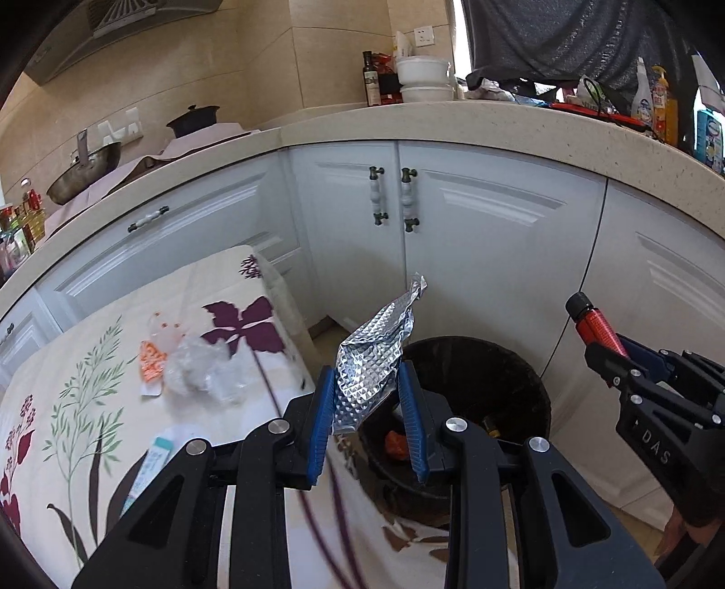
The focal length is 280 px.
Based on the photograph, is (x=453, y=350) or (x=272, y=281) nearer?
(x=453, y=350)

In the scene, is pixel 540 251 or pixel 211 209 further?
pixel 211 209

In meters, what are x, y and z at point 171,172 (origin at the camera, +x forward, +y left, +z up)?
(0.478, 0.458, 0.309)

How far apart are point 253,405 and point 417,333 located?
533 mm

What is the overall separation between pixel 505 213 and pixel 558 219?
8.2 centimetres

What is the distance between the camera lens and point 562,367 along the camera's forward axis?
1.257ft

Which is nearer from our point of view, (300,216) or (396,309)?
(396,309)

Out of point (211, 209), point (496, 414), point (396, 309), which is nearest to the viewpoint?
point (396, 309)

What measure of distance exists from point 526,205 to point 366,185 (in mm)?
326

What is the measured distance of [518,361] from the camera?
0.382 m

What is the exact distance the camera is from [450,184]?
39.8 cm

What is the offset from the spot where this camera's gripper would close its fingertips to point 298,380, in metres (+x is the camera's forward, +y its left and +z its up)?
(0.075, 0.052, -0.024)

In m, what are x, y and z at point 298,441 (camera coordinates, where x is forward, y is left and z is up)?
(0.075, 0.020, -0.041)

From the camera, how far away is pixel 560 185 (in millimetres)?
263

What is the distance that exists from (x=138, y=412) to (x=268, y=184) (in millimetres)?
678

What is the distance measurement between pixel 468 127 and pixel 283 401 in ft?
1.212

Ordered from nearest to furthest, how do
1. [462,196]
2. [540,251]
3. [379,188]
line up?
1. [540,251]
2. [462,196]
3. [379,188]

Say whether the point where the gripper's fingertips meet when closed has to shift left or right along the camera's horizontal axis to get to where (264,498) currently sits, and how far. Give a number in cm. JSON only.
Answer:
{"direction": "left", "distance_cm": 2.3}

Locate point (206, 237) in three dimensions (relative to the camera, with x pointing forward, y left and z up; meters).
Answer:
(0.631, 0.420, 0.177)

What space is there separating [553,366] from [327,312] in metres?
0.816

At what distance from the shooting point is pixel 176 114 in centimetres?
74.8

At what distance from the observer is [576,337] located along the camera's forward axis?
341mm

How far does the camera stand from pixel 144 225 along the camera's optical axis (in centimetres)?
49.5

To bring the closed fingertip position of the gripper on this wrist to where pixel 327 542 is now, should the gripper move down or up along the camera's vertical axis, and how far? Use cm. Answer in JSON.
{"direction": "down", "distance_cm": 8.9}

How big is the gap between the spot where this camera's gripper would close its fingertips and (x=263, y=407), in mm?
95

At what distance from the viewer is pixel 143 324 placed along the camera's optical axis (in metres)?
0.278

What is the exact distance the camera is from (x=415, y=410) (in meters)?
0.086
